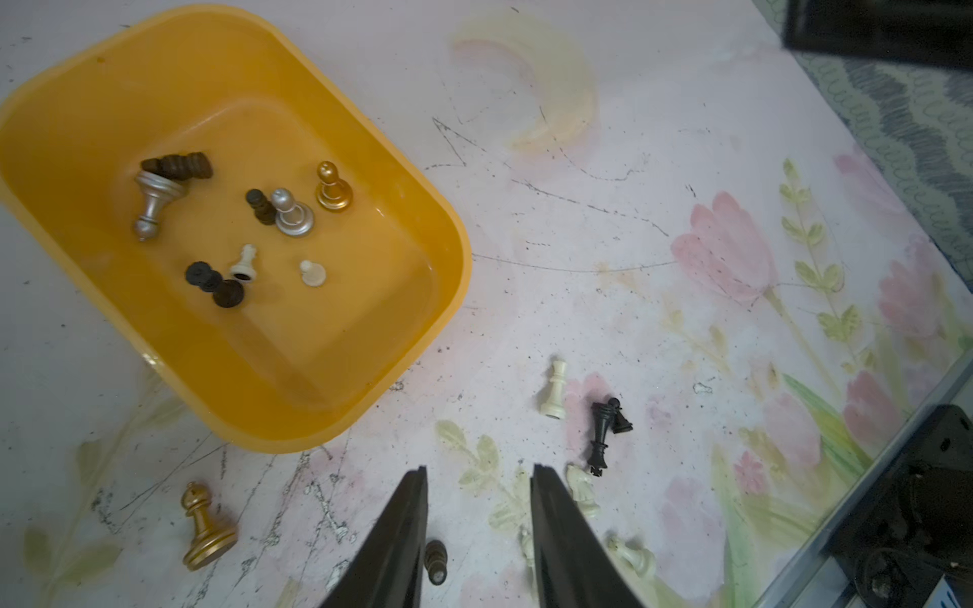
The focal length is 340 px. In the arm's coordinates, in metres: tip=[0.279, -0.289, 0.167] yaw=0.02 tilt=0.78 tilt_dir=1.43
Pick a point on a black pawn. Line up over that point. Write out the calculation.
Black pawn: at (603, 410)
Where the gripper would land: (445, 440)
Offset right in the image ~ 0.114 m
Offset up in the image ~ 0.018 m
Image right, in the arm's axes = (cos(yaw), sin(yaw)) = (cos(0.02), sin(0.02)) = (1.000, 0.020)
Image up, in the arm's axes = (-sin(yaw), cos(yaw)) = (-0.020, 1.000)
Move = offset right * image right + offset up * image up = 0.114 * (1.000, 0.020) + 0.018 * (-0.020, 1.000) = (0.114, 0.020) m
Goal = tip + move = (0.279, -0.289) + (0.114, 0.020) = (0.393, -0.269) m
Length of the move = sqrt(0.114**2 + 0.020**2) = 0.116 m
Lined up already (within 0.02 m)? 0.116 >= 0.02, so no
